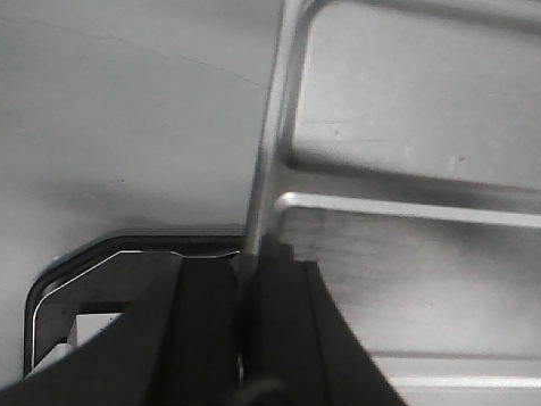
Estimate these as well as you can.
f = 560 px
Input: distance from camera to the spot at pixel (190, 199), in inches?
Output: The estimated depth of the spot at pixel (190, 199) from the camera is 38.4 inches.
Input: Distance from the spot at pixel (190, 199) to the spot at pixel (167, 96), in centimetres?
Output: The estimated distance from the spot at pixel (190, 199) to the spot at pixel (167, 96) is 18.4 centimetres.
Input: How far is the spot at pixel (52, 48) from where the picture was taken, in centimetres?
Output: The distance between the lens and the spot at pixel (52, 48) is 86.6 centimetres.
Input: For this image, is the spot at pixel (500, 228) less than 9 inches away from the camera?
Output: Yes.
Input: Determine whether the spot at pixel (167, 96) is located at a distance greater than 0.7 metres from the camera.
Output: Yes.
